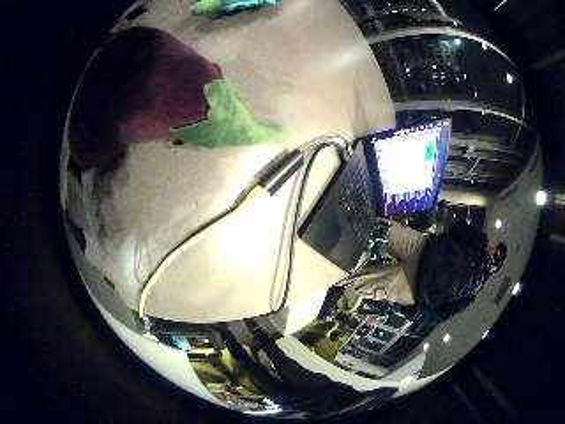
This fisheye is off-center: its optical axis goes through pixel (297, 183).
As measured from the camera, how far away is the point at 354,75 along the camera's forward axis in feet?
0.926

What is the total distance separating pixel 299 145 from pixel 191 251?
17.8 centimetres

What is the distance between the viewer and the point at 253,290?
142mm

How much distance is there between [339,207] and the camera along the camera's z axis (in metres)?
0.240

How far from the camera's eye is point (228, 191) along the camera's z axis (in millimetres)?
121

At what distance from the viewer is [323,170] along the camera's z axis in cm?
22.1

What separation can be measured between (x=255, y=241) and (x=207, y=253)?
0.057 m

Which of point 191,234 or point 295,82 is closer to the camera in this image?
point 191,234

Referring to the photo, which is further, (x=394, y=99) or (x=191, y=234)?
(x=394, y=99)

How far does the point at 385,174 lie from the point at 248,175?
13.89 inches

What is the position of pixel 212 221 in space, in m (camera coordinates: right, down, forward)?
(-0.085, 0.044, 0.111)

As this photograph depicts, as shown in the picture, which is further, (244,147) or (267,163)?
(267,163)

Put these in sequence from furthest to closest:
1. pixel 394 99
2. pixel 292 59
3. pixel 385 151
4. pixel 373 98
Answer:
pixel 394 99, pixel 373 98, pixel 385 151, pixel 292 59

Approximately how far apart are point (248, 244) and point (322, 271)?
0.213 meters

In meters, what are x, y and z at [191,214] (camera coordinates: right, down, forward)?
(-0.099, 0.035, 0.097)

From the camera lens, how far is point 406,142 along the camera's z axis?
246mm

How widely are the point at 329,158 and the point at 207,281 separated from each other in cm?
25.2

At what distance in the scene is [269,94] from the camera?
0.139m

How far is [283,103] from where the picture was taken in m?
0.154

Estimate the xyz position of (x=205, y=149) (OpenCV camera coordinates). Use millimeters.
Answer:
(-85, -25, 102)

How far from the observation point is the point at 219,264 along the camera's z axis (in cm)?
11.4

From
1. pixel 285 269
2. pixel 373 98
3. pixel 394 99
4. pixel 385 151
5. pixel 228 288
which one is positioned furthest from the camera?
pixel 394 99

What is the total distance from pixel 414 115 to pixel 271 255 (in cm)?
371.4
